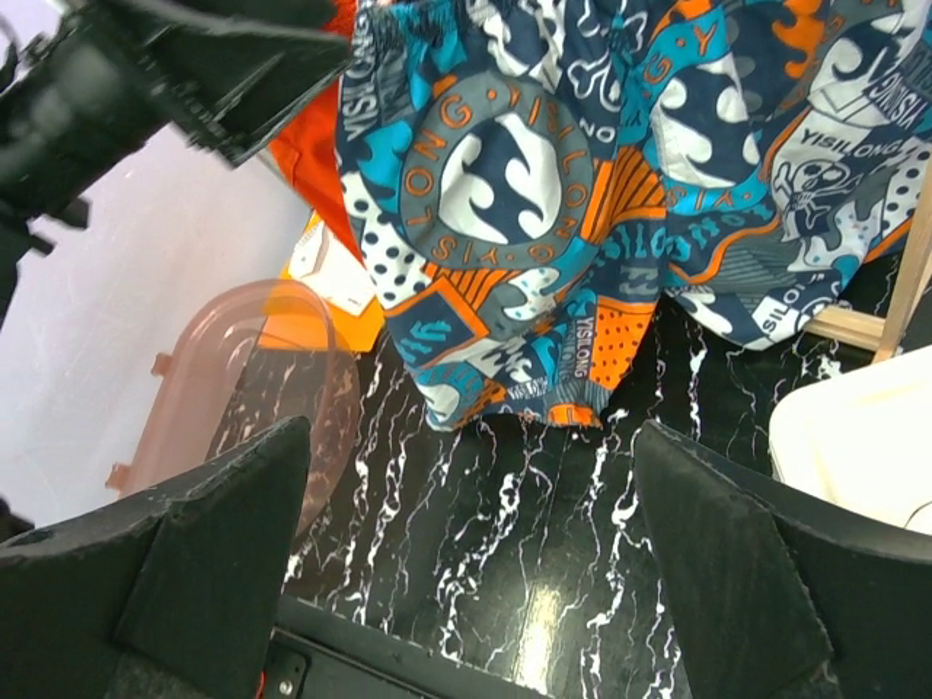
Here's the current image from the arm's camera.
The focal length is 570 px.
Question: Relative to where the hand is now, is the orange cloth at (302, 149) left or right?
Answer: left

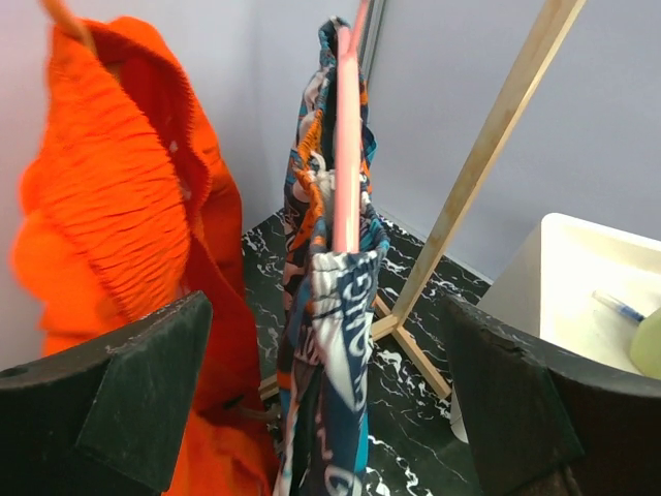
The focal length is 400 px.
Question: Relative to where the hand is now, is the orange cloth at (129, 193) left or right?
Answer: left

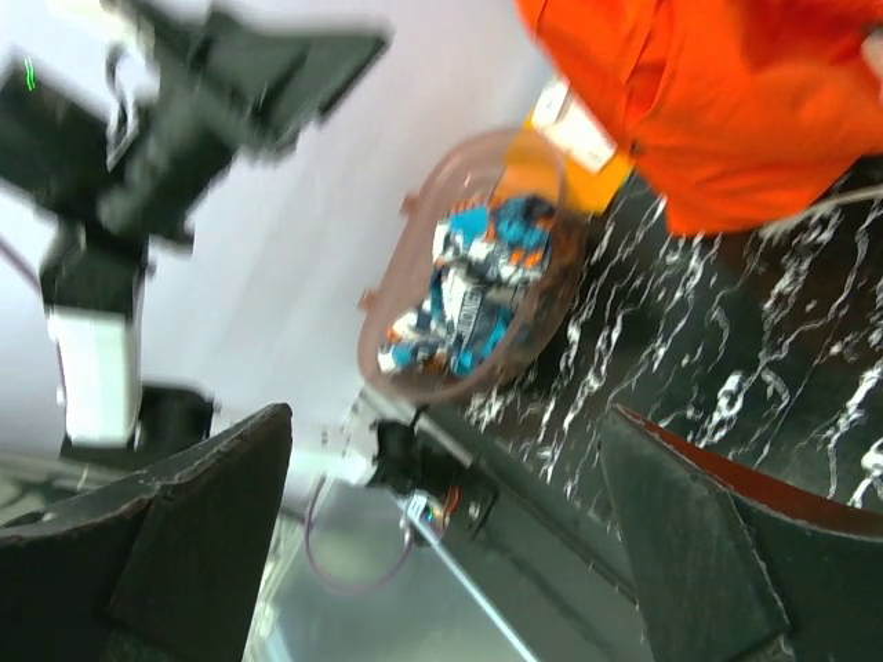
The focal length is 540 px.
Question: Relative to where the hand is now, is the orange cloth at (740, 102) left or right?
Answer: right

